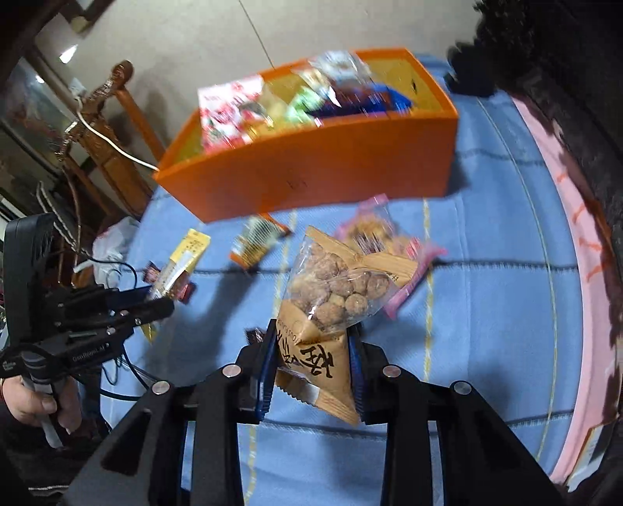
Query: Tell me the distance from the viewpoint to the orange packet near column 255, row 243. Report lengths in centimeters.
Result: 27.0 centimeters
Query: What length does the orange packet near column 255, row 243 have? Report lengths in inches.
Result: 2.8 inches
